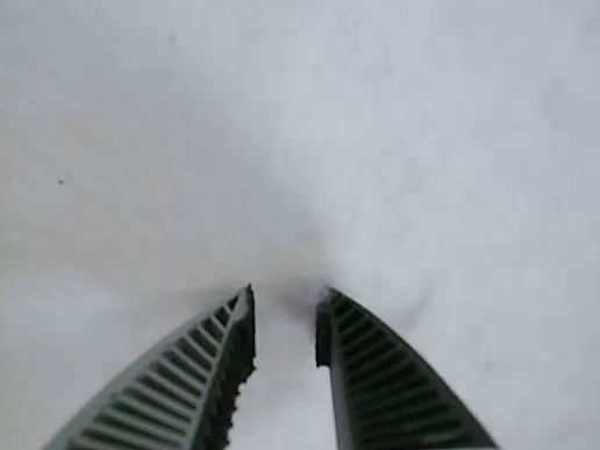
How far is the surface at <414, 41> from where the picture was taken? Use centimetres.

Somewhere near 10.7 centimetres.

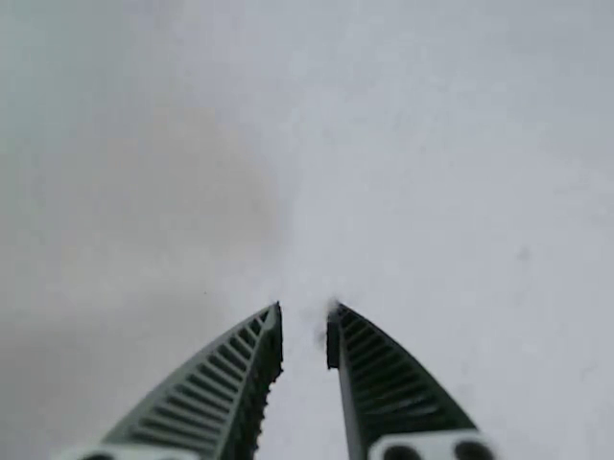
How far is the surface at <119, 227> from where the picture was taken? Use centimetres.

Somewhere near 16.0 centimetres.

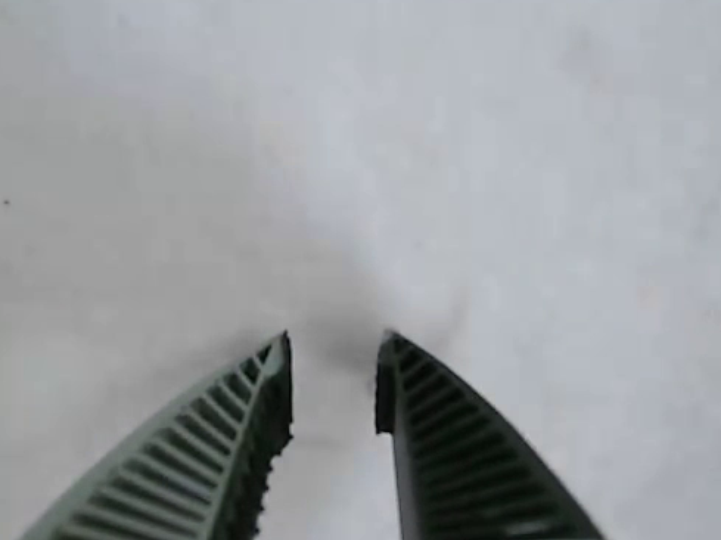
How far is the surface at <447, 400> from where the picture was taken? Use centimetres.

Somewhere near 10.7 centimetres.

